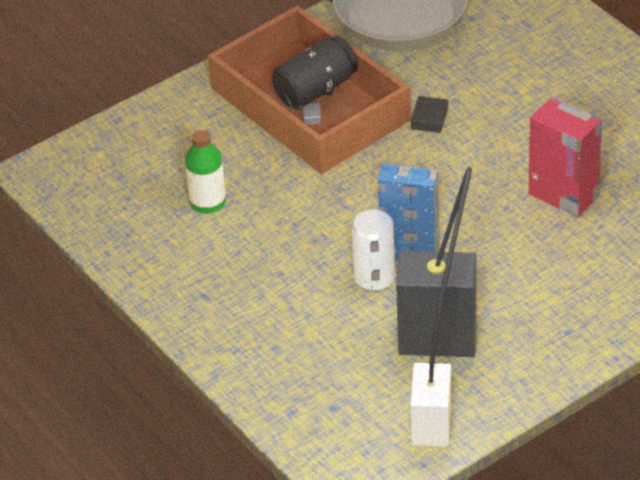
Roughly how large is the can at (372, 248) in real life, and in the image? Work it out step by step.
True size ≈ 13.1 cm
Edges: (371, 210), (374, 289)
Size in the image = √((374 − 371)² + (289 − 210)²) = 79 px
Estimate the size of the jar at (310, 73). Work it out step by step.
True size ≈ 14.9 cm
Edges: (277, 94), (352, 48)
Size in the image = √((352 − 277)² + (94 − 48)²) = 88 px
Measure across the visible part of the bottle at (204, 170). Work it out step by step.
True size ≈ 5.9 cm
Edges: (186, 173), (222, 169)
Size in the image = √((222 − 186)² + (173 − 169)²) = 36 px
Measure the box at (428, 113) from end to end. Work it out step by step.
True size ≈ 5.5 cm
Edges: (413, 112), (445, 116)
Size in the image = √((445 − 413)² + (116 − 112)²) = 32 px
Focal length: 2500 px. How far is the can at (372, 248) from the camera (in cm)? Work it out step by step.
Depth = focal length × true size ÷ size in the image = 2500 × 13.1 ÷ 79 = 414.6 cm
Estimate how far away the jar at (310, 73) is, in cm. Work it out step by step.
Depth = focal length × true size ÷ size in the image = 2500 × 14.9 ÷ 88 = 423.3 cm
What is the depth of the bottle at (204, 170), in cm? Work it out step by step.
Depth = focal length × true size ÷ size in the image = 2500 × 5.9 ÷ 36 = 409.7 cm
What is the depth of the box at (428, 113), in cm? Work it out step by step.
Depth = focal length × true size ÷ size in the image = 2500 × 5.5 ÷ 32 = 429.7 cm
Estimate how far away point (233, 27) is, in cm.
573.8
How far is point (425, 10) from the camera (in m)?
4.476
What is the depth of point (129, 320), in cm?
397.1
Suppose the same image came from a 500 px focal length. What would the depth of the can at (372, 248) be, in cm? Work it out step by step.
Depth = focal length × true size ÷ size in the image = 500 × 13.1 ÷ 79 = 82.9 cm
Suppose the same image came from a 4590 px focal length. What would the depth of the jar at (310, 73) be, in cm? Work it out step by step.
Depth = focal length × true size ÷ size in the image = 4590 × 14.9 ÷ 88 = 777.2 cm
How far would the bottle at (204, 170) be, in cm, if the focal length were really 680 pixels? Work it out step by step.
Depth = focal length × true size ÷ size in the image = 680 × 5.9 ÷ 36 = 111.4 cm
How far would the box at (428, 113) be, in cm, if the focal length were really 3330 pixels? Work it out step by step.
Depth = focal length × true size ÷ size in the image = 3330 × 5.5 ÷ 32 = 572.3 cm
